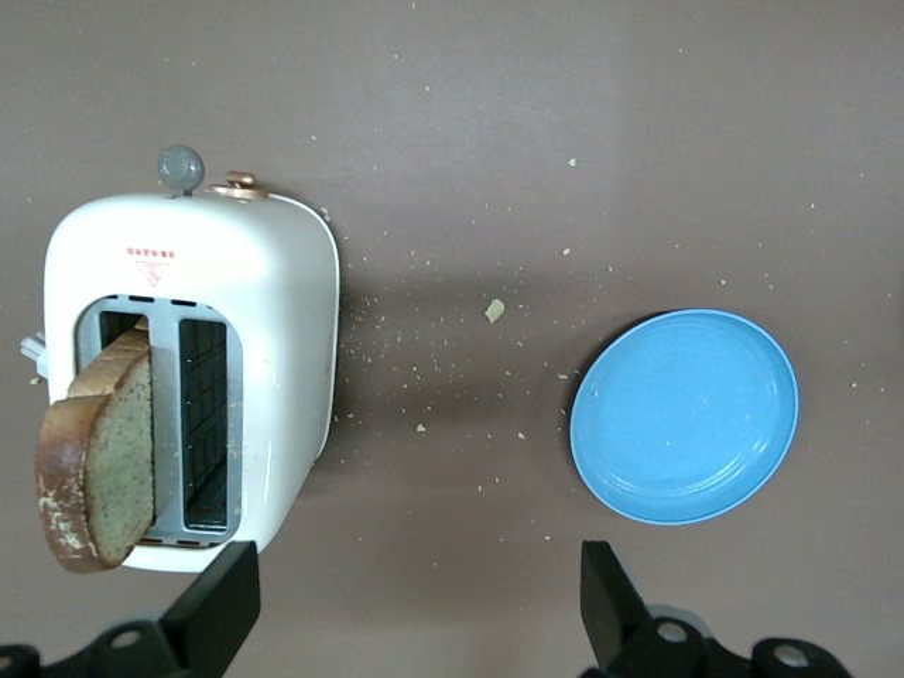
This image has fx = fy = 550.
**Question:** To come at the toaster from its side facing the gripper, should you approach it from its right or left, in the camera's view?
**Answer:** right

**Question:** When the toaster is dragged toward the photo's centre, which side of it trails, right or left?
**Answer:** left

**Question:** Which half of the frame is the better place to drop a tool that must not touch the blue plate near (685, 413), left or right?
**Answer:** left

**Question:** Bucketing x into two bins where bin 0 is the right half, which does the blue plate near (685, 413) fall in, column 0 or column 1?
**Answer:** column 0

